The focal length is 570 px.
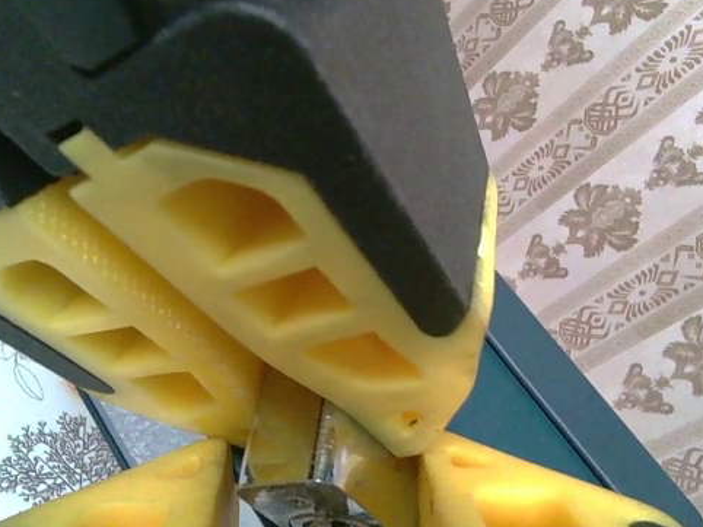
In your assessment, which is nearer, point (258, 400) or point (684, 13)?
point (258, 400)

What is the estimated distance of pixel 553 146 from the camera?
1.765ft

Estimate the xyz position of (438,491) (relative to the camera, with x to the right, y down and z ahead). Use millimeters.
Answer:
(11, 28, 73)

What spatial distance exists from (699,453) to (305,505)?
527mm

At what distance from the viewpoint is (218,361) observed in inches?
2.66

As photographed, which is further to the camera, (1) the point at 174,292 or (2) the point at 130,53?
(1) the point at 174,292

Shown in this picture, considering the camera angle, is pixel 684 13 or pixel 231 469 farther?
pixel 684 13

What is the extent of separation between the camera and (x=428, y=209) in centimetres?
5.1

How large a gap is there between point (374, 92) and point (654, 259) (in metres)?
0.521

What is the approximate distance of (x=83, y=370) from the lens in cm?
7.1

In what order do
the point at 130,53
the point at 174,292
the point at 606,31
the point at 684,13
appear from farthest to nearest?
the point at 606,31 > the point at 684,13 > the point at 174,292 > the point at 130,53

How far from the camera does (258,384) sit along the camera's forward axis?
0.245 feet

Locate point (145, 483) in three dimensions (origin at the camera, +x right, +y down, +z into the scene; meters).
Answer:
(-0.027, 0.029, 0.073)

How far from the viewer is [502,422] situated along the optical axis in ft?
0.402

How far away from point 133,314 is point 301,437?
0.085 feet

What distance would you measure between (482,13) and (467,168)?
1.843 feet

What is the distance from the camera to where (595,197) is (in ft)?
1.708

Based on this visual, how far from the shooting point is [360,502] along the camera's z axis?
0.073 meters

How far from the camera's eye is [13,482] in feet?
0.762

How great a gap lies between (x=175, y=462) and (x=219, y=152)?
0.056 m

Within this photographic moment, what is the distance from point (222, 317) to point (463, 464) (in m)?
0.044

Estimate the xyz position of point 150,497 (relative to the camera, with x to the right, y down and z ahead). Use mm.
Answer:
(-25, 29, 71)

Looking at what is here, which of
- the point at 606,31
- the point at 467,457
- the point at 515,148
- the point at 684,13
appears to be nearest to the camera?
the point at 467,457
